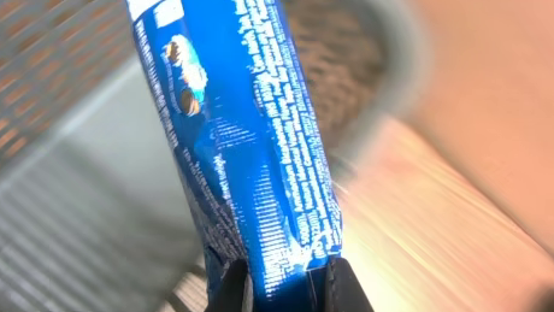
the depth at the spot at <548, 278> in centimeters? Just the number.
61.7
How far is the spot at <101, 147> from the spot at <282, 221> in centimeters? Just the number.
45.7
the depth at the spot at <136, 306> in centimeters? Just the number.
44.4
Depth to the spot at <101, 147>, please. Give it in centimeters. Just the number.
48.4
